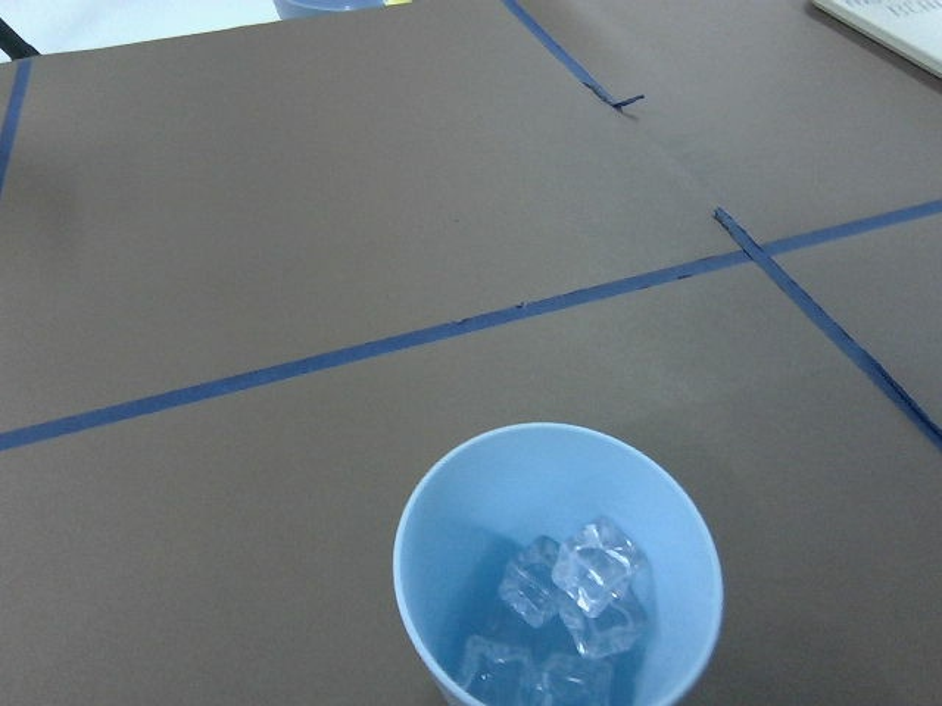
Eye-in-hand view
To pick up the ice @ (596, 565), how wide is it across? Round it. 2 cm.
